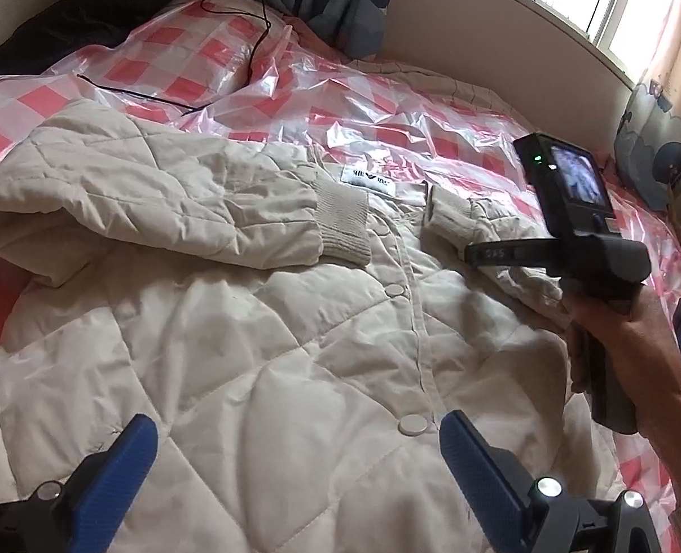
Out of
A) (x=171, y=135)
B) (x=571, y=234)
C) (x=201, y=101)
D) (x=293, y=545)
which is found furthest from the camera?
(x=201, y=101)

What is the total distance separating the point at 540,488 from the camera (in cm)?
6.3

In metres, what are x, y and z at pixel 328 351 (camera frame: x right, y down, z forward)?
(-0.007, 0.047, 0.214)

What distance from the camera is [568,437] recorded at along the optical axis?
0.715 feet

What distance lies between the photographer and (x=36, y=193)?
0.142m

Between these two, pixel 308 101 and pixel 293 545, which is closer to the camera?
pixel 293 545

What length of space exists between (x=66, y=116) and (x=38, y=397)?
232 millimetres

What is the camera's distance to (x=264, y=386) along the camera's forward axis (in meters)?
0.176

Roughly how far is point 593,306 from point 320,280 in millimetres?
197

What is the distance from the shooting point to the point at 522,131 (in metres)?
0.710

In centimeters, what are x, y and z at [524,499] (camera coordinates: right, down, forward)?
(4.6, 5.0, 6.1)

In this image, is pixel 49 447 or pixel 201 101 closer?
pixel 49 447

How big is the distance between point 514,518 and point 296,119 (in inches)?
21.15

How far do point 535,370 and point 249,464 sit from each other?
0.199m

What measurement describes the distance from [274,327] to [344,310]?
2.09 inches

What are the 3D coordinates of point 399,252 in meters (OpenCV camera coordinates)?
(0.055, -0.023, 0.323)

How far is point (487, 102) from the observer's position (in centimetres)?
78.0

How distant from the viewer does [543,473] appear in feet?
0.486

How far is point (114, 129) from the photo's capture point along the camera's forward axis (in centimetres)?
23.5

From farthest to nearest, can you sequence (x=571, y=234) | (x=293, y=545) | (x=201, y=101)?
(x=201, y=101)
(x=571, y=234)
(x=293, y=545)

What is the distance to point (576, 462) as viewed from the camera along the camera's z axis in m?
0.203

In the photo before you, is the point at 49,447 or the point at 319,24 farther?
the point at 319,24

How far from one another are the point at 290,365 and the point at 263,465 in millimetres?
74
